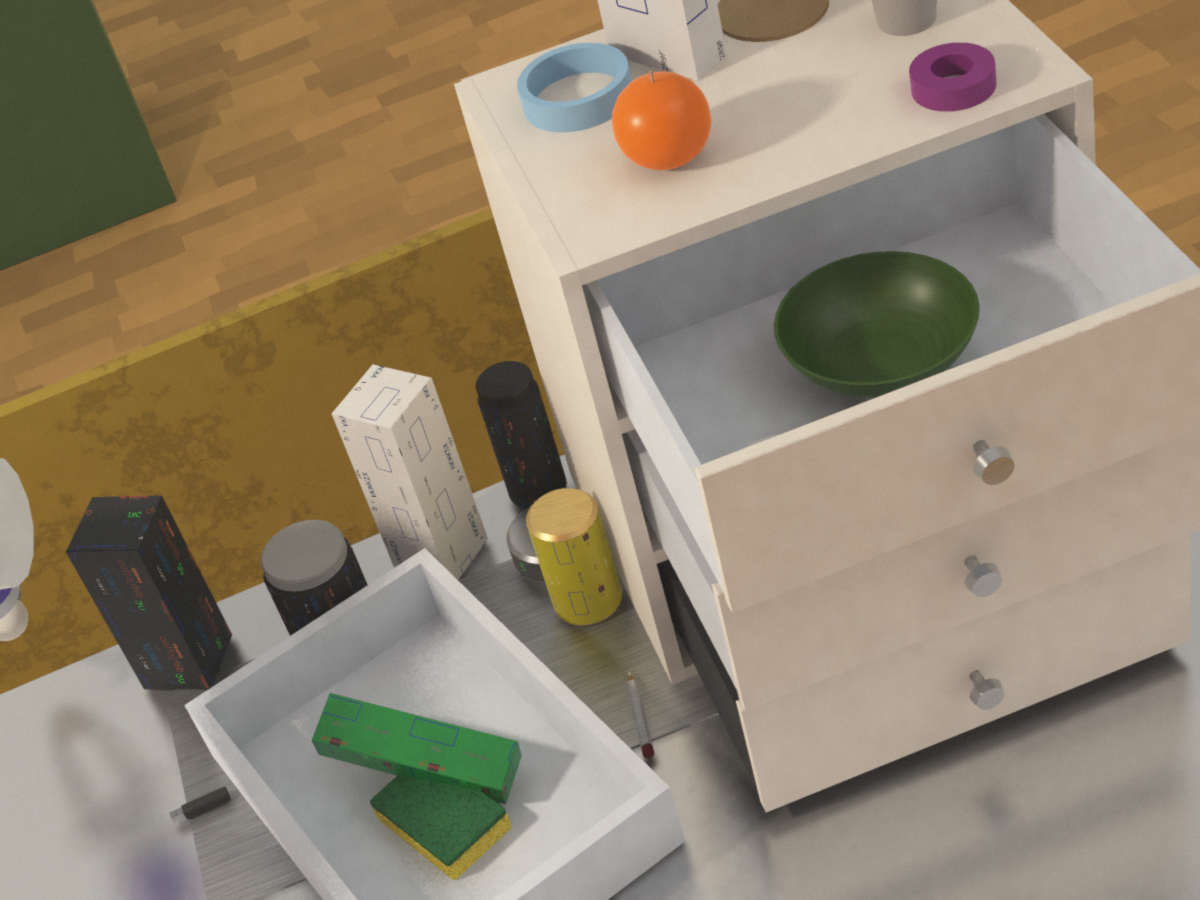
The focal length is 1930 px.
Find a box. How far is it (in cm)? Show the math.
Position in the image: (410, 468)
Edge pixels: (364, 492), (458, 455)
Span in pixels = sqrt((458 - 364)^2 + (492 - 455)^2) = 101 px
Real span ≈ 9.4 cm
Distance from the camera = focal length * real span / span in pixels = 1930 * 9.4 / 101 = 179.6 cm
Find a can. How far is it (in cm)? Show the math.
Position in the image: (574, 556)
Edge pixels: (554, 490), (597, 622)
Span in pixels = sqrt((597 - 554)^2 + (622 - 490)^2) = 139 px
Real span ≈ 13.3 cm
Distance from the camera = focal length * real span / span in pixels = 1930 * 13.3 / 139 = 184.7 cm
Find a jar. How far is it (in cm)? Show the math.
Position in the image: (519, 432)
Edge pixels: (491, 442), (549, 423)
Span in pixels = sqrt((549 - 491)^2 + (442 - 423)^2) = 61 px
Real span ≈ 5.9 cm
Distance from the camera = focal length * real span / span in pixels = 1930 * 5.9 / 61 = 186.7 cm
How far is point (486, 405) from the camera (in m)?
1.83
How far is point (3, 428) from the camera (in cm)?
203.6
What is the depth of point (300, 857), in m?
1.58
